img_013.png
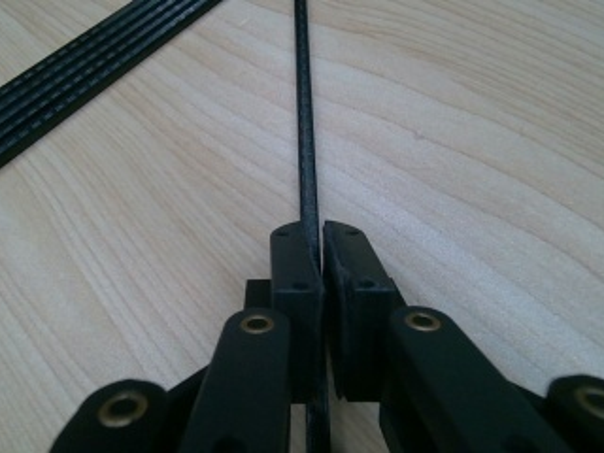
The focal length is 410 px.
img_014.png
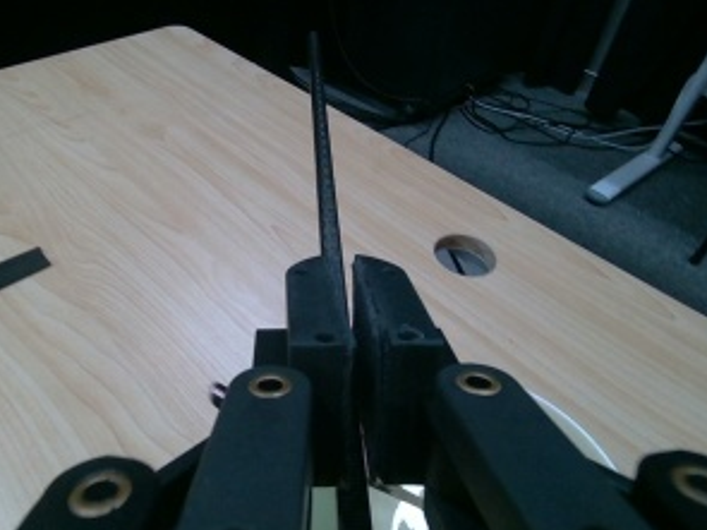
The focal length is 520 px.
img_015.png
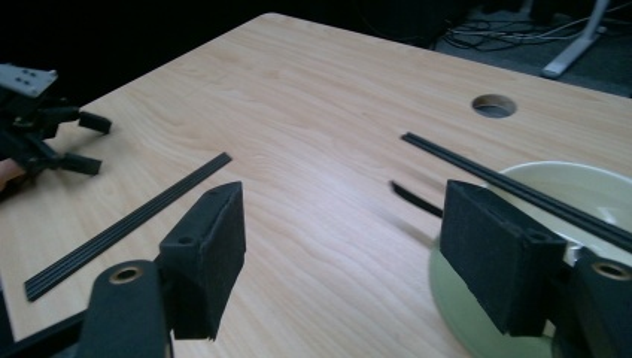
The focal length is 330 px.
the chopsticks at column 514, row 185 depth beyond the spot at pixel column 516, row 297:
165 mm.
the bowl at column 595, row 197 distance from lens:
228 mm.
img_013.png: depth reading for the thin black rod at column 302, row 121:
135 mm.
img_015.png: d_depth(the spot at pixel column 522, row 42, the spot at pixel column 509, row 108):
1272 mm.
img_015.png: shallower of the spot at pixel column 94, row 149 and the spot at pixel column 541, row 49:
The spot at pixel column 94, row 149.
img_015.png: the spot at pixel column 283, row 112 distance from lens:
452 mm.
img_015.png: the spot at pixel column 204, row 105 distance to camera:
499 mm.
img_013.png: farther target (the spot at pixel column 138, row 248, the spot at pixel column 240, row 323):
The spot at pixel column 138, row 248.
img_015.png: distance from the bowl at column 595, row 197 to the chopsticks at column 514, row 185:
55 mm.
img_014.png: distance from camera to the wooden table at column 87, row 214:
414 mm.
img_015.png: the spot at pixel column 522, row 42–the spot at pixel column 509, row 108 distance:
1643 mm.
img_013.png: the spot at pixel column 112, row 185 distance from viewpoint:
128 mm.
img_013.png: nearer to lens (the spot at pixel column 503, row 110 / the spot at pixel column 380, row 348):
The spot at pixel column 380, row 348.
